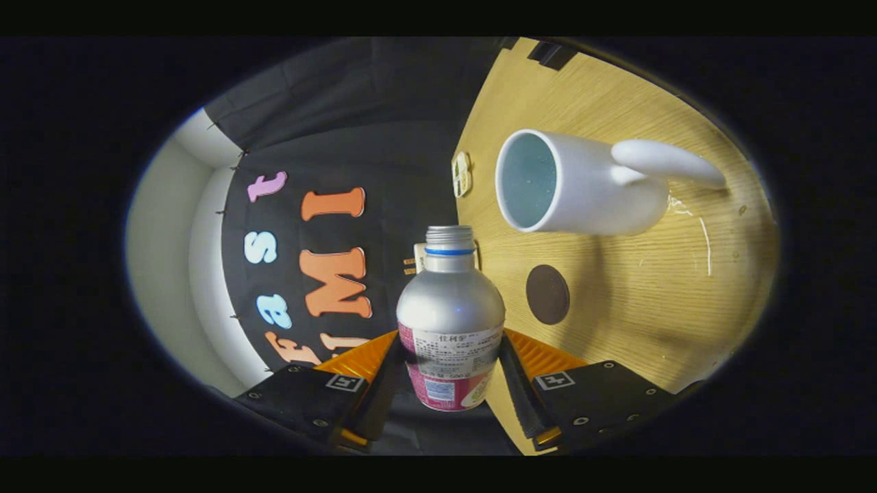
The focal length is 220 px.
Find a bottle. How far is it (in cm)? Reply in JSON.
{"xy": [452, 309], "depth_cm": 10.6}
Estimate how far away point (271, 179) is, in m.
0.850
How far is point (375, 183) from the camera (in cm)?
90.7
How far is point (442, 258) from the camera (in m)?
0.116
